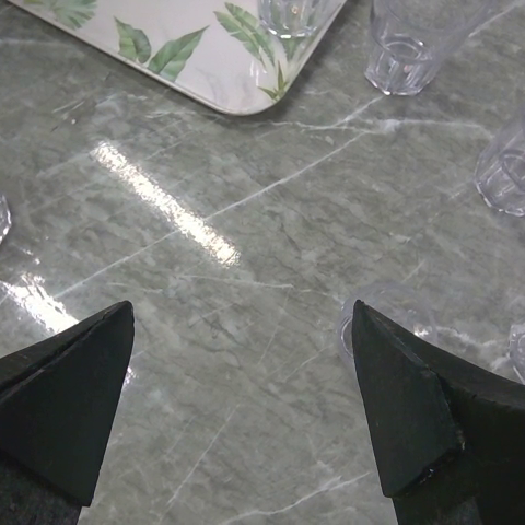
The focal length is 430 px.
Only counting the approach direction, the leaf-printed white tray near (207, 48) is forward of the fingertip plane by 12.6 in.
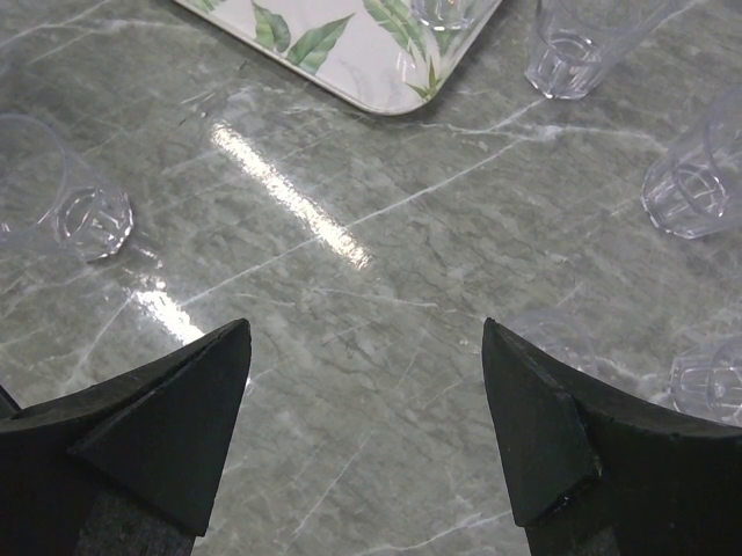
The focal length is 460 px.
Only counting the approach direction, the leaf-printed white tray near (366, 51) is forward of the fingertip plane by 11.9 in.
